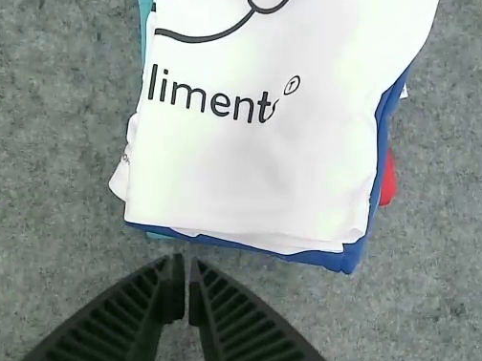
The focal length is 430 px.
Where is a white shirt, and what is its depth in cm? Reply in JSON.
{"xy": [280, 111], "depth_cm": 22.9}
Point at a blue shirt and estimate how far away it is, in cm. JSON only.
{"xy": [383, 125], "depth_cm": 23.6}
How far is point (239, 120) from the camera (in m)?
0.231
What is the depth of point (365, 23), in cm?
21.9
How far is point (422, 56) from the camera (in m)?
0.323
